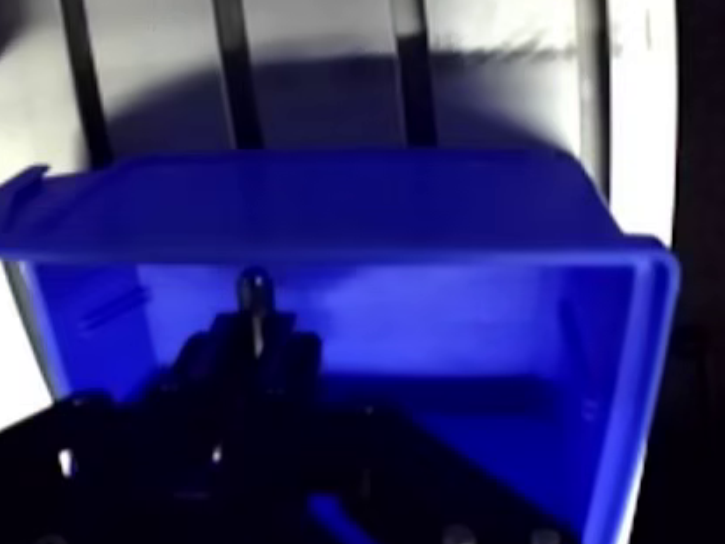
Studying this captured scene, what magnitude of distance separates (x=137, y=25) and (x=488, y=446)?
167 mm

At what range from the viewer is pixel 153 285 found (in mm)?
215

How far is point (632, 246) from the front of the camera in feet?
0.40

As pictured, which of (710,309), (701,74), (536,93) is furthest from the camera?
(710,309)

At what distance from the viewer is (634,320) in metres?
0.13

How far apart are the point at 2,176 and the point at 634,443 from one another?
0.21 metres

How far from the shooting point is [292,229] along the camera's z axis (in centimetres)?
13.3

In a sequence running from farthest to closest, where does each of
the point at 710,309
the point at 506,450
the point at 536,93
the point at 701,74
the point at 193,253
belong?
the point at 710,309 > the point at 701,74 > the point at 506,450 > the point at 536,93 > the point at 193,253

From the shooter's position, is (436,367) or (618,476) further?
(436,367)

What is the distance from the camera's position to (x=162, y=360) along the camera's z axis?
228mm

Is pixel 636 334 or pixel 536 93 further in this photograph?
pixel 536 93

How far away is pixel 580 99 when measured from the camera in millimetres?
178

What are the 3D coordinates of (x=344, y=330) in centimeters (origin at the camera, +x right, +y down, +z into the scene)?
(-0.6, 1.9, 21.6)

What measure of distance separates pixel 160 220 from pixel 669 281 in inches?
4.11

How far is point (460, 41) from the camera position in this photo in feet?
0.57

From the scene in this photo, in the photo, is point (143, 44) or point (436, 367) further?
point (436, 367)

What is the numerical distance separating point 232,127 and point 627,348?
126 millimetres

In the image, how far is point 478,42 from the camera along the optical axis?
0.570ft

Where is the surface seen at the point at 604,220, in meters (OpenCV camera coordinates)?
(0.051, -0.011, 0.135)

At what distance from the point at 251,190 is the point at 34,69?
9.6 centimetres

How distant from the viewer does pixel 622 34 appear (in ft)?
0.55

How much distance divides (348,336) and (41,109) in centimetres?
12.5

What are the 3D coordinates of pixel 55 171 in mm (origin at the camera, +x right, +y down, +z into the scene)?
(-102, -33, 204)
